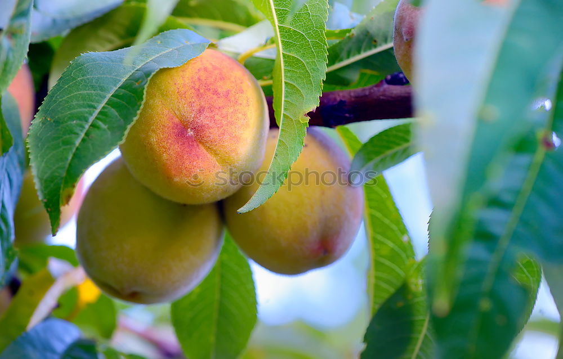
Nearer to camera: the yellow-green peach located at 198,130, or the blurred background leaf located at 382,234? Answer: the yellow-green peach
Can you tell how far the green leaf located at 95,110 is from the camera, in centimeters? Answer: approx. 32.8 cm
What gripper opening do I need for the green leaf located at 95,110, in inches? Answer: approx. 1.3 in
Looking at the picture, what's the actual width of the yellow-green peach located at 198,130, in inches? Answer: approx. 2.5 in
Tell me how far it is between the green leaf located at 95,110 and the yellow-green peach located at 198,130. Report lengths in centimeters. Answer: approx. 4.3 cm
